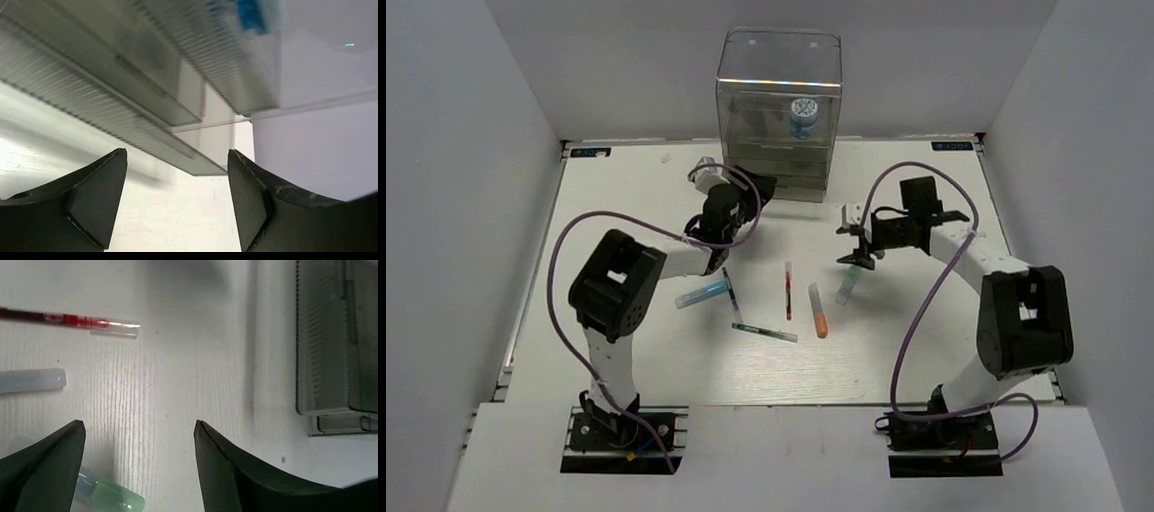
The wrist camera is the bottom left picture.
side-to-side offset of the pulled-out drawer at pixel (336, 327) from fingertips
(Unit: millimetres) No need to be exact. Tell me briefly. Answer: Close to 179 mm to the right.
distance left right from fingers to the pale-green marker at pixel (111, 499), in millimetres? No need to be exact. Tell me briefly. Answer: Looks like 26 mm to the left.
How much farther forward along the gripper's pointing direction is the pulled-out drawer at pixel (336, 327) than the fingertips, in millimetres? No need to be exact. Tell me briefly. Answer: Close to 137 mm.
